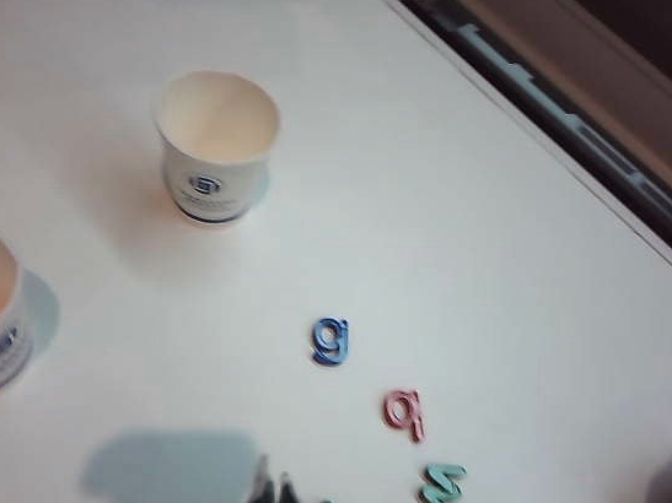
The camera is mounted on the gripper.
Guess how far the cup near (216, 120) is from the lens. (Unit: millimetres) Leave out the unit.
364
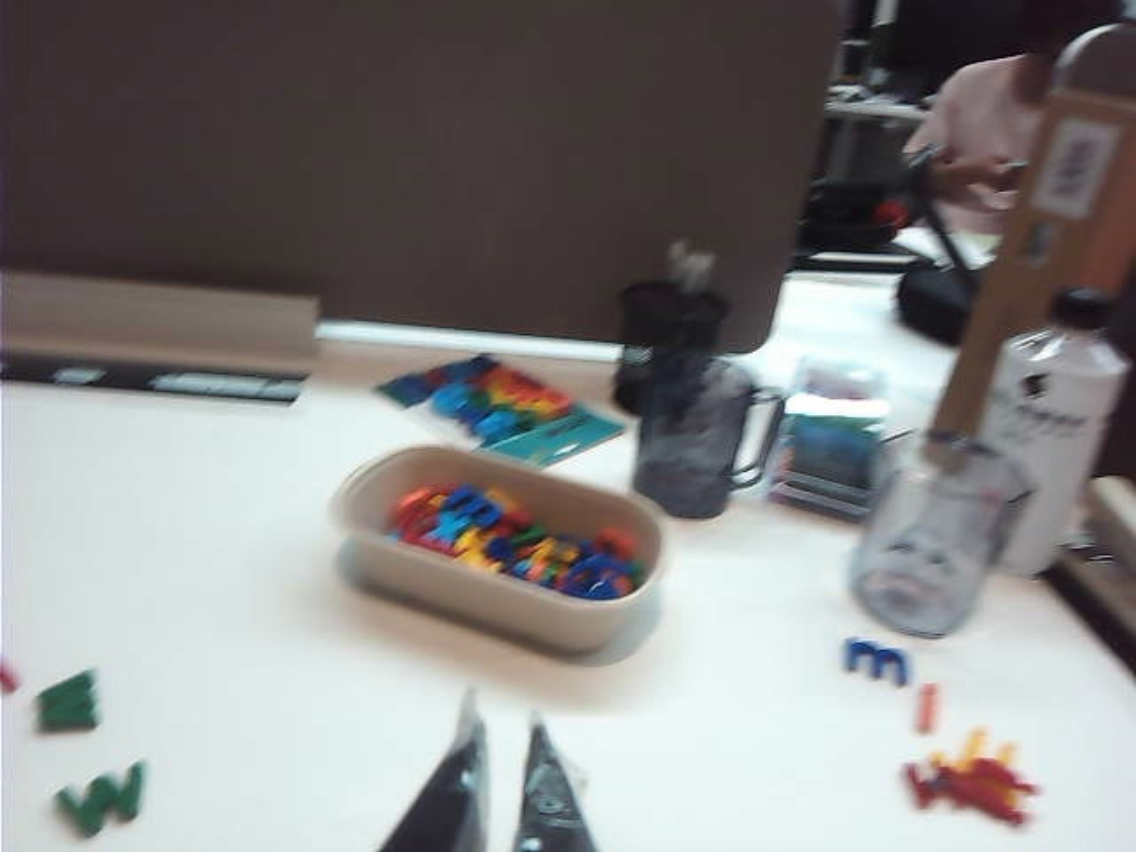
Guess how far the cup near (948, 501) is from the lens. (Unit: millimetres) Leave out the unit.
434
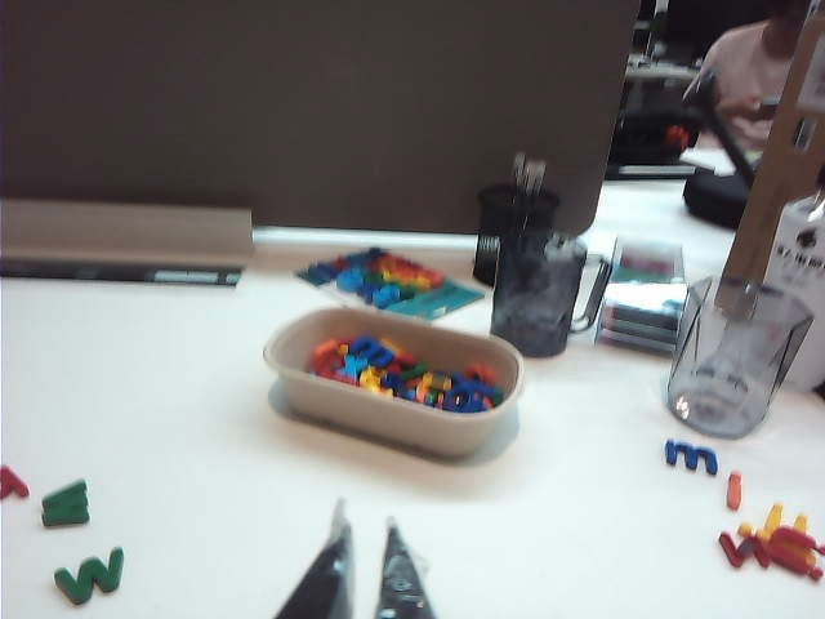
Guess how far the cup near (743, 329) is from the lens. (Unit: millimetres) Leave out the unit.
400
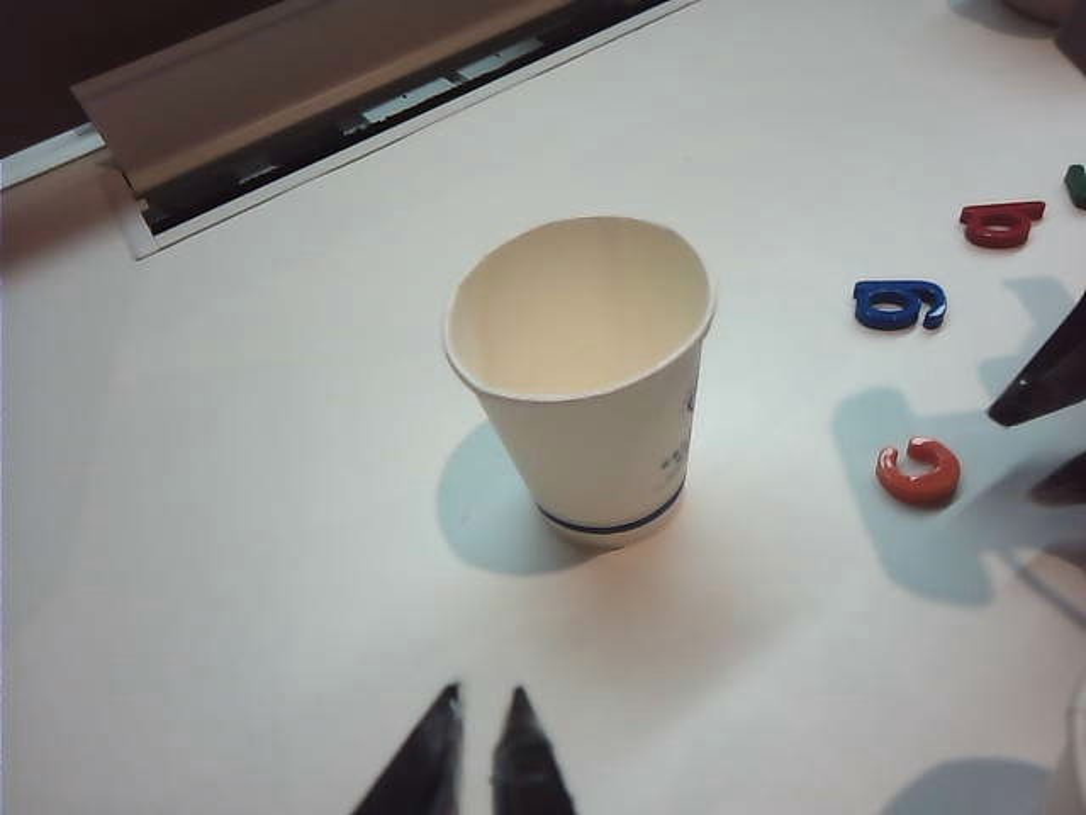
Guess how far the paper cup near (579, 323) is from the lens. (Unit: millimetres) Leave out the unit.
243
